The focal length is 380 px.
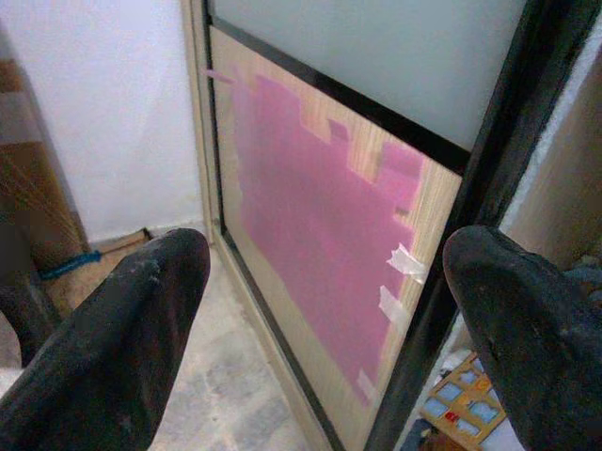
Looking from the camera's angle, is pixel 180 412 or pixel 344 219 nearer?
pixel 344 219

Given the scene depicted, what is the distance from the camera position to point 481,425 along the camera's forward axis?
492 mm

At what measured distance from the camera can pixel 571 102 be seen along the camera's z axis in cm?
23.6

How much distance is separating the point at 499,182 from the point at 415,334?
7.60 inches

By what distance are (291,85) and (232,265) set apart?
0.633 meters

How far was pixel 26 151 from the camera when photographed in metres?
0.896

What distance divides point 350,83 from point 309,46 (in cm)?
10.3

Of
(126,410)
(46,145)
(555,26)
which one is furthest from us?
(46,145)

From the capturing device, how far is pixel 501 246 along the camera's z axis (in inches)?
3.34

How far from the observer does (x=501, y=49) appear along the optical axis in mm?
253

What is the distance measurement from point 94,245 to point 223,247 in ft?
1.237

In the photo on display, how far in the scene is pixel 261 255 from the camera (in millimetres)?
856

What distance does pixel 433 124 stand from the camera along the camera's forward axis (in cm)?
32.3

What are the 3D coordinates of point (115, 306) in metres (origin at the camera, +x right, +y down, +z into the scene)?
(-0.031, 0.013, 0.063)

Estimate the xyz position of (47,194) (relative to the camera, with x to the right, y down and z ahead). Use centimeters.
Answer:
(-64.7, -8.0, 96.0)

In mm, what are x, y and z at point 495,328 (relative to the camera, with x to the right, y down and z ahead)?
(39, 21, 77)

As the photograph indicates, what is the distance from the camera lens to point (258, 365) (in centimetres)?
89.9

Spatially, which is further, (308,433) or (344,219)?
(308,433)

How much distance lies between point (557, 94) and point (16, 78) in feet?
3.311

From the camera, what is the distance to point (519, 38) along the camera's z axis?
9.36 inches

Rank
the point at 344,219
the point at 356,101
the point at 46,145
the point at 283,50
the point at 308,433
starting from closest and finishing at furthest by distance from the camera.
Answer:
the point at 356,101
the point at 344,219
the point at 283,50
the point at 308,433
the point at 46,145

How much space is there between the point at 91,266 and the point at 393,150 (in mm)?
975

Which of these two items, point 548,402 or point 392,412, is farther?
point 392,412
